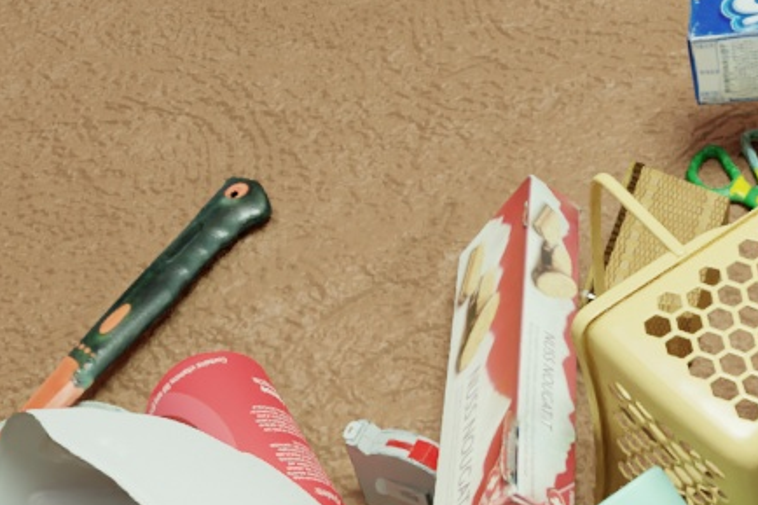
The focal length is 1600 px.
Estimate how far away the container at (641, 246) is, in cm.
90.0
